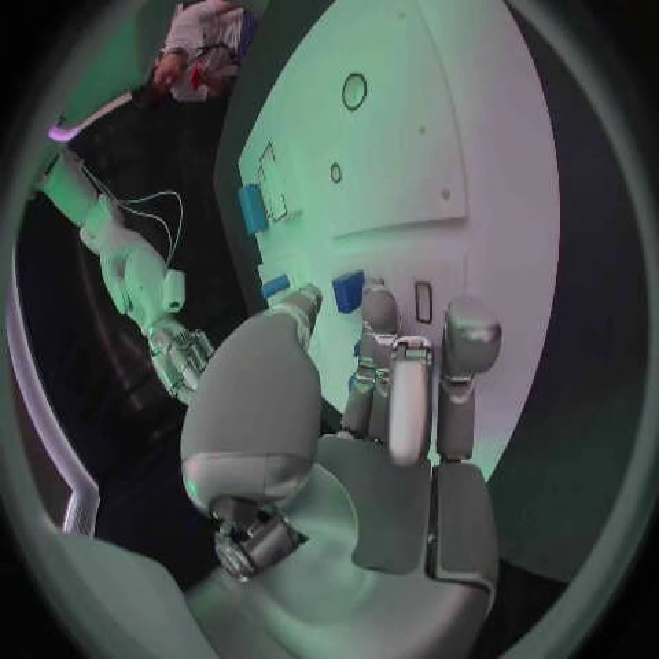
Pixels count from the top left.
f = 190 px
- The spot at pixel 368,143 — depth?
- around 9.9 centimeters
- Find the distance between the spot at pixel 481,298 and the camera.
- around 9.1 centimeters
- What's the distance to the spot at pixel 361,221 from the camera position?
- around 12.9 centimeters
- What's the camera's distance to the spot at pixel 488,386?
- around 10.1 centimeters
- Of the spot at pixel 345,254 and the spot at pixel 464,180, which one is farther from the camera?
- the spot at pixel 345,254
